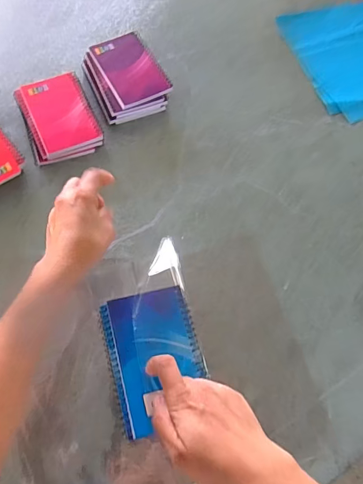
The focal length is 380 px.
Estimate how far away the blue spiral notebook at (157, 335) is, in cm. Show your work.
Opposite edges: (118, 298), (150, 436)
True span ≈ 14.2 cm
Span in pixels = √((150 - 118)² + (436 - 298)²) = 142 px
Depth = focal length × true span / span in pixels = 380 × 14.2 / 142 = 38.0 cm
